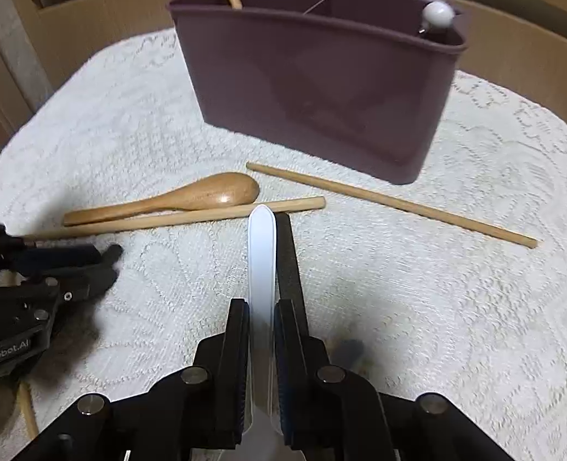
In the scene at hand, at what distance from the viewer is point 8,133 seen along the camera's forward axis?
431 mm

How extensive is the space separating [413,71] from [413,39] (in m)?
0.02

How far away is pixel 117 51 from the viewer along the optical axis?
0.35 m

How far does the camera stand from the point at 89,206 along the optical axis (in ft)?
0.70

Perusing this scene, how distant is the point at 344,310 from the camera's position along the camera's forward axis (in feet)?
0.55

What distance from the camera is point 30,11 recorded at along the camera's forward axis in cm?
33.9

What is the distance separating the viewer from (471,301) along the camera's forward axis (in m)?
0.16

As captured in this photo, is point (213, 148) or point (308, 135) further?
point (213, 148)

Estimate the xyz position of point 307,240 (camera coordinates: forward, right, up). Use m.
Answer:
(0.191, 0.014, -0.006)

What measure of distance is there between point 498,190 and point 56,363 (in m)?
0.30

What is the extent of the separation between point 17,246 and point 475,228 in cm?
27.2

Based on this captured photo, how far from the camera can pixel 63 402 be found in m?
0.14

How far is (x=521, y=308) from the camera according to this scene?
6.18 inches

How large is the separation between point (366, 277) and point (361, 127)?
8.6 cm

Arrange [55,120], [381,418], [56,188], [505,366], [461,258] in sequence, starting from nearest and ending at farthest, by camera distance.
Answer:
[381,418]
[505,366]
[461,258]
[56,188]
[55,120]

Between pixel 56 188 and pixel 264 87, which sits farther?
pixel 56 188

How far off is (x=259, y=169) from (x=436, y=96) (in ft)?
0.39

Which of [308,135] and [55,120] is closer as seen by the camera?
[308,135]

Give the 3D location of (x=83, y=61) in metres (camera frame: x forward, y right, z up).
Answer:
(0.411, -0.308, 0.263)

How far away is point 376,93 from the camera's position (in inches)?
6.43

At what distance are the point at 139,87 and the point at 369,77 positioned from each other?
243mm

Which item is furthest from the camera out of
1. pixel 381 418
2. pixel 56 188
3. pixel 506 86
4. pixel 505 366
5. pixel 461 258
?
pixel 506 86

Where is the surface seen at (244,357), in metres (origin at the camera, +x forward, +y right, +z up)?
(0.092, -0.011, -0.036)
